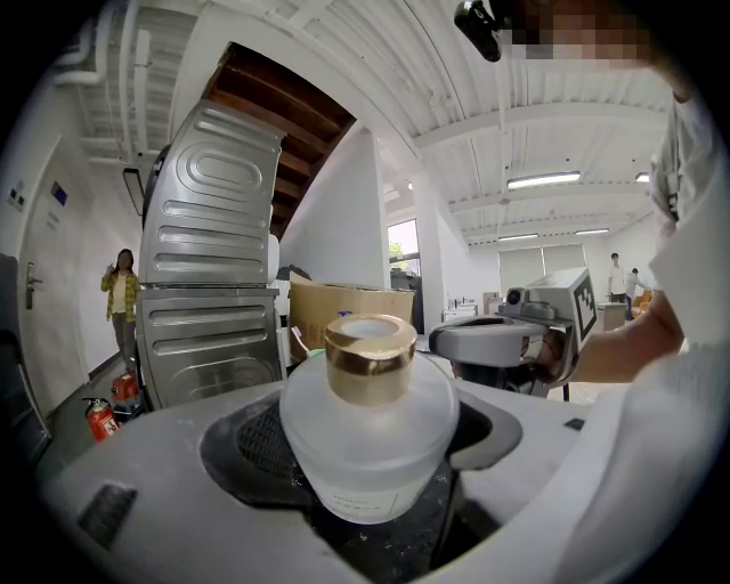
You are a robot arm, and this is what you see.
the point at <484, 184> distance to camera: 7.9 ft
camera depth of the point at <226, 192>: 1.7 ft
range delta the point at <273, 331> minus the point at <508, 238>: -12.1 ft
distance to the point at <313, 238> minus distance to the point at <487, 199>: -3.1 ft
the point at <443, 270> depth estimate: 6.1 ft
